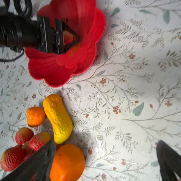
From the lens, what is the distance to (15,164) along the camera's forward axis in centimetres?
23.0

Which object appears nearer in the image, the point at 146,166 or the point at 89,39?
the point at 146,166

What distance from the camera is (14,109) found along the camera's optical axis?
402 millimetres

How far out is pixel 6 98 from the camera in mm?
432

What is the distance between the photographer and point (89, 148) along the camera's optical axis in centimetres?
25.5

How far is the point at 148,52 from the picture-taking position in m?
0.22

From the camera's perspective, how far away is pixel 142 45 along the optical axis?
0.733 ft

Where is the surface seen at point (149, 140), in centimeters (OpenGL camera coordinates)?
(12.2, -9.7, -19.6)

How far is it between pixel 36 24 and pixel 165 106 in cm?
30.9

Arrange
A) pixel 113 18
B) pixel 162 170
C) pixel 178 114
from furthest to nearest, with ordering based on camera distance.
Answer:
pixel 113 18
pixel 178 114
pixel 162 170

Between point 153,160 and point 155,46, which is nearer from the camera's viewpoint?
point 153,160

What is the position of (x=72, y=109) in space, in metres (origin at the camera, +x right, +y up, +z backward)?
(-0.045, -0.047, -0.292)

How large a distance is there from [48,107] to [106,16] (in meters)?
0.28

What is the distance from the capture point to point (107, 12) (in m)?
0.28

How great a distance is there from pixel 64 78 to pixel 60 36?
0.292 ft

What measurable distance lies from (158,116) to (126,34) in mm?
196

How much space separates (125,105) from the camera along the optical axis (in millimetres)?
226
